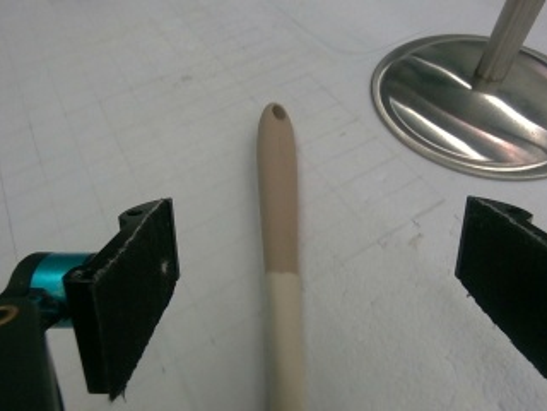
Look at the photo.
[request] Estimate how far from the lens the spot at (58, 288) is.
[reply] Approximately 2.8 in
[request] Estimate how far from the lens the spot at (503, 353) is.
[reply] Approximately 6.2 in
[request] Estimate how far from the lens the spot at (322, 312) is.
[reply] Approximately 6.8 in
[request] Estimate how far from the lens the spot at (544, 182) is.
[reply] Approximately 8.2 in
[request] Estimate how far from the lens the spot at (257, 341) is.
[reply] Approximately 6.5 in
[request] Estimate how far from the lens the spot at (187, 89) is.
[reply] Approximately 10.7 in
